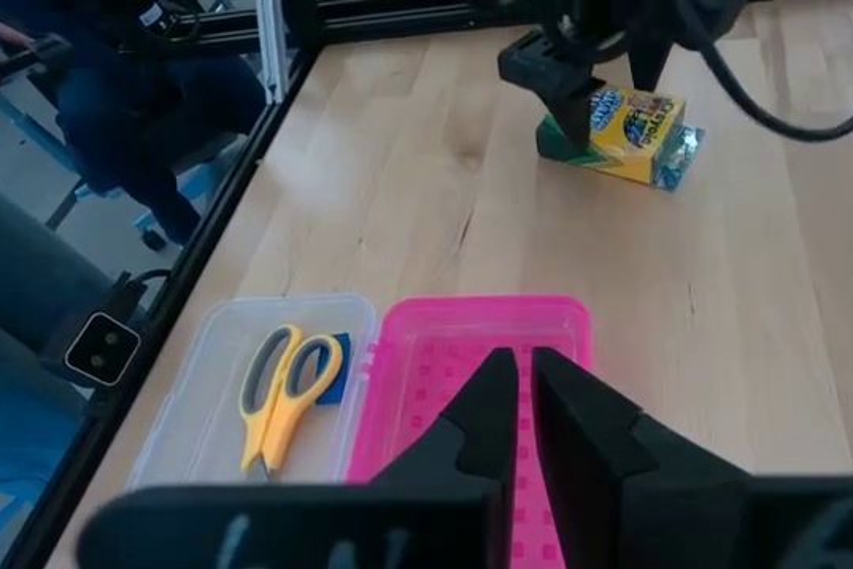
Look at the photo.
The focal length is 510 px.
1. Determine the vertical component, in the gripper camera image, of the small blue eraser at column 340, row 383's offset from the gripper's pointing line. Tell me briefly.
You need 5.2 in down.
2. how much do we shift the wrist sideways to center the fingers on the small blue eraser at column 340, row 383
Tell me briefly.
4.1 in to the left, more or less.
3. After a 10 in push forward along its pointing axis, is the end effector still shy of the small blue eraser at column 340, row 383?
nope
